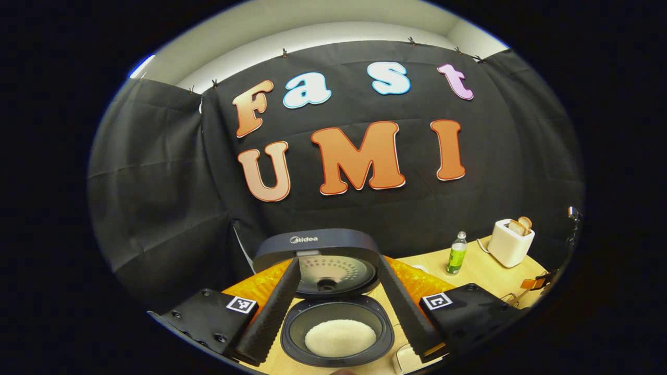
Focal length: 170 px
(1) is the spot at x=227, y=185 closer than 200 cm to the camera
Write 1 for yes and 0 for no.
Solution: 1
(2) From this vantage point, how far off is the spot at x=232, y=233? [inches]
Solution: The camera is 35.7 in from the spot at x=232, y=233.
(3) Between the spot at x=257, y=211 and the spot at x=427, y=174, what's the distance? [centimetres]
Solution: I'd say 93.5 cm.
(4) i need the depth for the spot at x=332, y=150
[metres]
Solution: That's 0.672 m.
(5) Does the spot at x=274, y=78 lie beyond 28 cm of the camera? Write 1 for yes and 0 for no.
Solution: 1
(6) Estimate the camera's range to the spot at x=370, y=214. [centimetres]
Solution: I'd say 69.3 cm.
